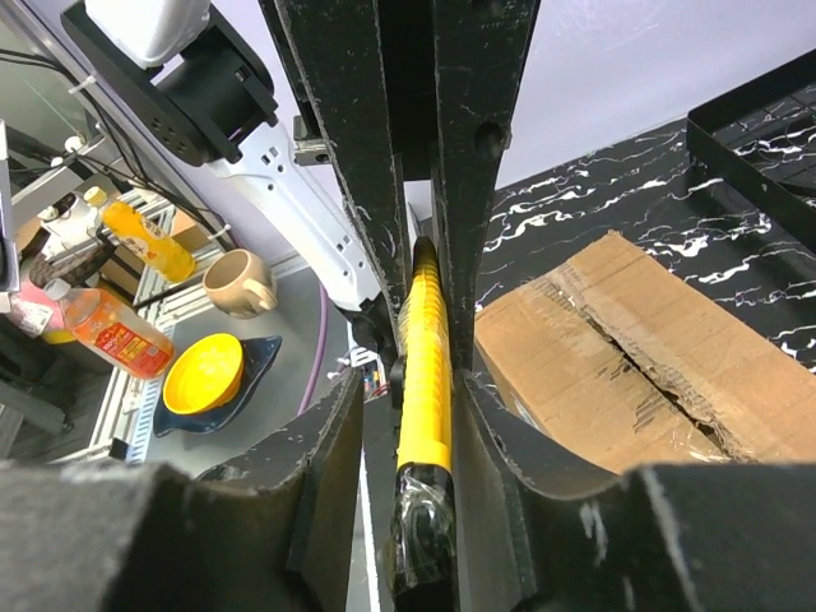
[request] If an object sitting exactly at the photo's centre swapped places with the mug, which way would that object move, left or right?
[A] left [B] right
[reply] [A]
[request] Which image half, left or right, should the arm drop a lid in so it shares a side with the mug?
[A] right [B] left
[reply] [B]
